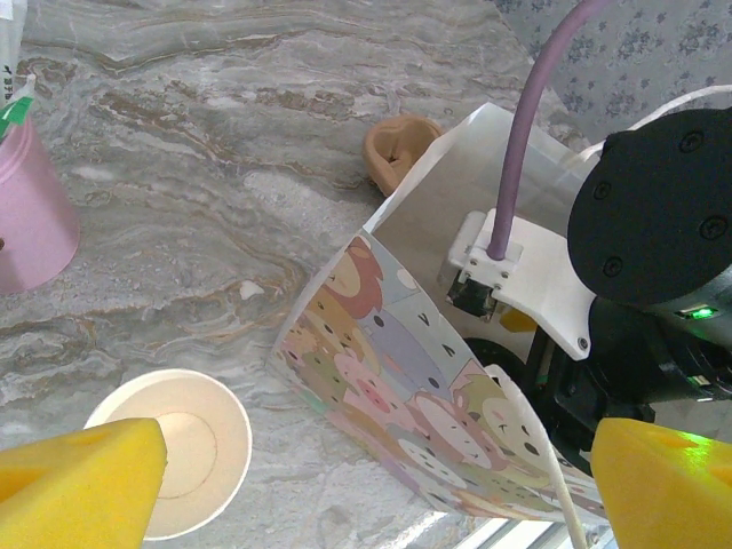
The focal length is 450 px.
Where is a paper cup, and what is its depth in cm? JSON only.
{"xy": [201, 418], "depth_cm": 34.3}
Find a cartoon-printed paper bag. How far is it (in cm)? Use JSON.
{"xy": [372, 348], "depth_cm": 23.1}
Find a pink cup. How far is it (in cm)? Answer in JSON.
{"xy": [39, 222], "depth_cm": 31.1}
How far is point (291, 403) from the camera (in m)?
0.398
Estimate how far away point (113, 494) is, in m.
0.077
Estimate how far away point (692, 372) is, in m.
0.178
